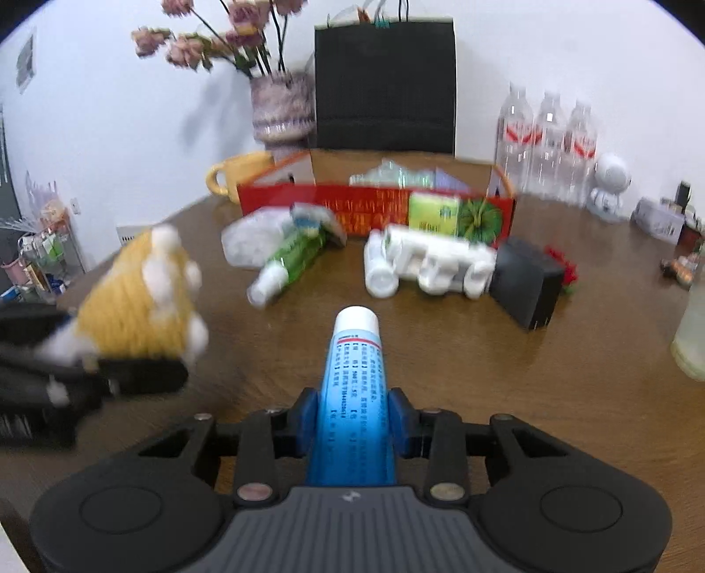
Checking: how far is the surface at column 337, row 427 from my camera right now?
approximately 4.5 in
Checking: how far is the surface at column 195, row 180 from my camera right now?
approximately 32.1 in
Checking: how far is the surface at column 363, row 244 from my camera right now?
approximately 14.3 in
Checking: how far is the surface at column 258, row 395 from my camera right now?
approximately 7.8 in
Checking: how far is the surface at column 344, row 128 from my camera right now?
approximately 20.6 in
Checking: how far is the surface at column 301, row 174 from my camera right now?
approximately 20.4 in
